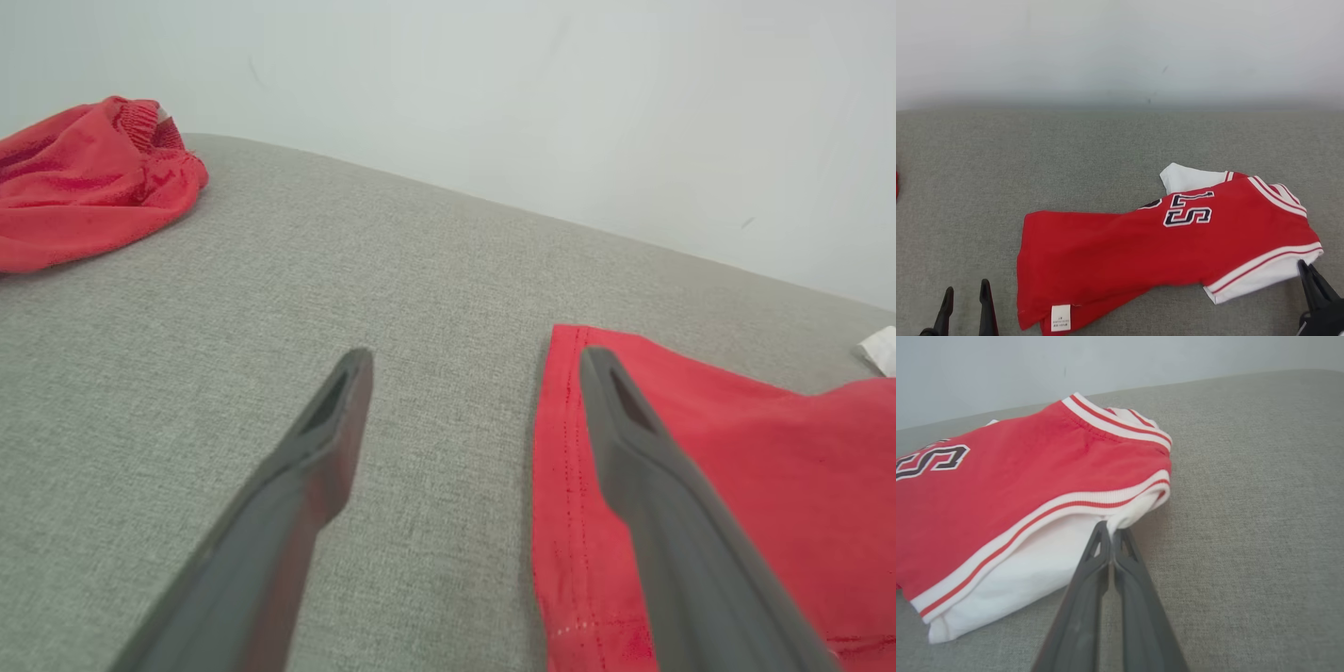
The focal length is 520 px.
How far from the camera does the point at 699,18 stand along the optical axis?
0.493 m

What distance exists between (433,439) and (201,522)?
0.088m

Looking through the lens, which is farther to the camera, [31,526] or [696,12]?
[696,12]

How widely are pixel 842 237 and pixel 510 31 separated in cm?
44.0

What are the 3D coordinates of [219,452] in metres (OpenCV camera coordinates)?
(-0.085, 0.044, 0.196)

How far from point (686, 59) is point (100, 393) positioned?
1.879 ft

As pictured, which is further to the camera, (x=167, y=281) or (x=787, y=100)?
(x=787, y=100)

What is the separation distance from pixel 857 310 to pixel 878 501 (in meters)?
0.291

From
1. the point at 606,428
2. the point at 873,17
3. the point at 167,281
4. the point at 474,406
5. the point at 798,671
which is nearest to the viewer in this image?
the point at 798,671

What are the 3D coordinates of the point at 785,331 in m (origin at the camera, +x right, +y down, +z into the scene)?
(0.233, -0.003, 0.345)

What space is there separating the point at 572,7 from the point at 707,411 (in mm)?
453

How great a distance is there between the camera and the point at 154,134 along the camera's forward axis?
1.178 feet

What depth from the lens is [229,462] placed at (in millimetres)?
193

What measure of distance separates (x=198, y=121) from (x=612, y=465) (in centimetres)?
68.5

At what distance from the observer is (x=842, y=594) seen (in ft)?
0.566

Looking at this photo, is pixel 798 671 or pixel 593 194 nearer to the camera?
pixel 798 671

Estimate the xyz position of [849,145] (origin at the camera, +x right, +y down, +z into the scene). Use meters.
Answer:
(0.426, -0.202, 0.526)

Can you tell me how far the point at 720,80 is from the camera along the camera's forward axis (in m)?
0.517

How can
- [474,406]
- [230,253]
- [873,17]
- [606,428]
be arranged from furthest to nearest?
[873,17] → [230,253] → [474,406] → [606,428]

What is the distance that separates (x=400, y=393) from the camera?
0.754 feet

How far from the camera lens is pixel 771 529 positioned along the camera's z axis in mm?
183

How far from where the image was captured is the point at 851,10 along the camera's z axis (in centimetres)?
46.9

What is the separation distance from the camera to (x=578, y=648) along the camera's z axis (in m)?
0.154
